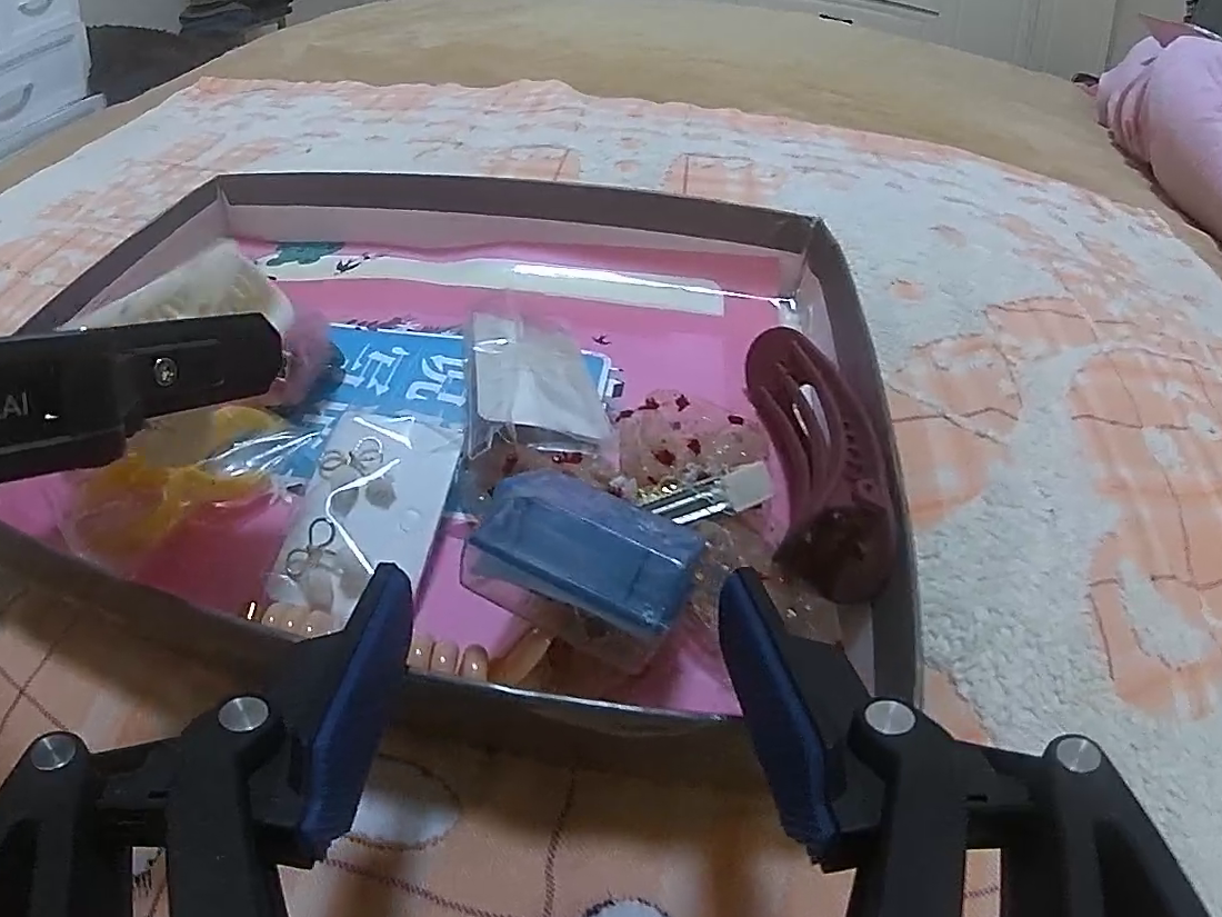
> In a left-right mirrored copy of this photo, which side shows the dark red clip, right or left?
Left.
> If you stood beside the camera facing the same way as the lens, which side is the dark red clip on, left or right?
Right.
